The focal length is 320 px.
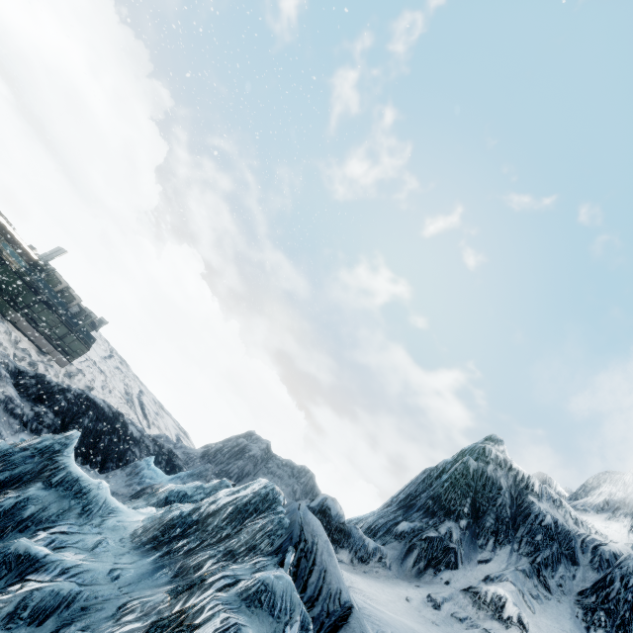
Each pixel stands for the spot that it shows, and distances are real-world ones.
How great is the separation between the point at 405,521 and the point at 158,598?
16860 millimetres

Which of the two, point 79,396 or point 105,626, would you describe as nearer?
point 105,626

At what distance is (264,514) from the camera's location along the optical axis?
5254 millimetres

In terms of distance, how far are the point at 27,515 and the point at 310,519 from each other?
4.10 metres

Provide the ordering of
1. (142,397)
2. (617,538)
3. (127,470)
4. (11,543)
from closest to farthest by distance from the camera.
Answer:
(11,543), (127,470), (617,538), (142,397)

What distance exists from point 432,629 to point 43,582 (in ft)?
41.8

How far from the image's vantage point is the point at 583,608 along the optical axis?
1328cm

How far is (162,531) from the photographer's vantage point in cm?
485

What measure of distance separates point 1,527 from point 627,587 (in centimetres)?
2181

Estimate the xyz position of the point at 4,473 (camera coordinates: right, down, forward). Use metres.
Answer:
(-4.67, 2.35, 4.74)

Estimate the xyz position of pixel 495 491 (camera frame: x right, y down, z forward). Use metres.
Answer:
(10.75, 10.51, 19.06)

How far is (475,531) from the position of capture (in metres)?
16.9

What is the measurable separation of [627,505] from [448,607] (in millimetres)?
18291

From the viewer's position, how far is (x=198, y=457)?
35.6m

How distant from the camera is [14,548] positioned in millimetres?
3707

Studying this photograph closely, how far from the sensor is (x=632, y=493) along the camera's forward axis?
22891mm

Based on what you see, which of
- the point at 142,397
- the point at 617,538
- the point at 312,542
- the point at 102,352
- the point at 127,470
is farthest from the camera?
the point at 142,397

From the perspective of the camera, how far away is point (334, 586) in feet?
14.8

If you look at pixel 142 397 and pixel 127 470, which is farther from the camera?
pixel 142 397

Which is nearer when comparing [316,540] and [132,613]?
[132,613]

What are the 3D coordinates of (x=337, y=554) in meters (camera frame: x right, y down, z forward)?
(0.96, 10.69, 14.23)

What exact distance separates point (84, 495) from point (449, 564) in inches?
651

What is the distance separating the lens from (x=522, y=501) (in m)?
19.1
